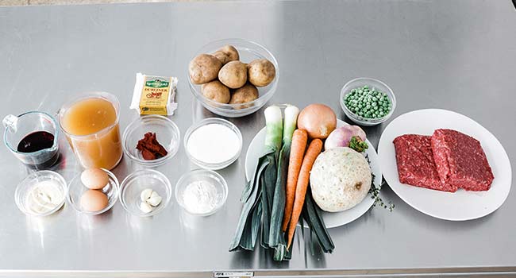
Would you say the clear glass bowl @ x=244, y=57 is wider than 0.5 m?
No.

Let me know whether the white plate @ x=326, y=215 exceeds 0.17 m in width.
Yes.

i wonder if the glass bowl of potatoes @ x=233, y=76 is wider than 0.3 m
No.

